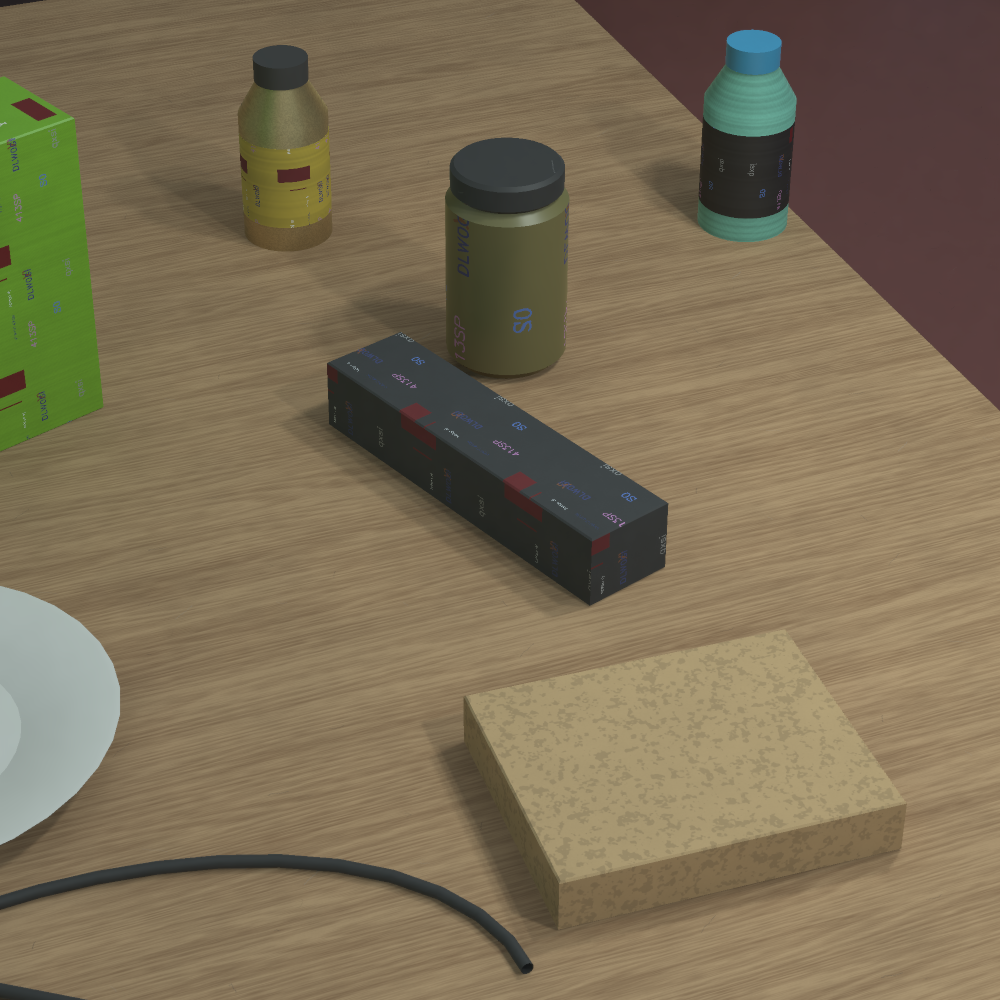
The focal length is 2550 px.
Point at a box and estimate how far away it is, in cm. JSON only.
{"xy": [679, 777], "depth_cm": 102.1}
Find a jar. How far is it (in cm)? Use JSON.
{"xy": [506, 257], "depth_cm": 126.8}
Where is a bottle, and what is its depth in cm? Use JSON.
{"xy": [284, 154], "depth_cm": 139.0}
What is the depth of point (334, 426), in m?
1.275
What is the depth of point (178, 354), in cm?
133.4
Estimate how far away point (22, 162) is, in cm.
118.9
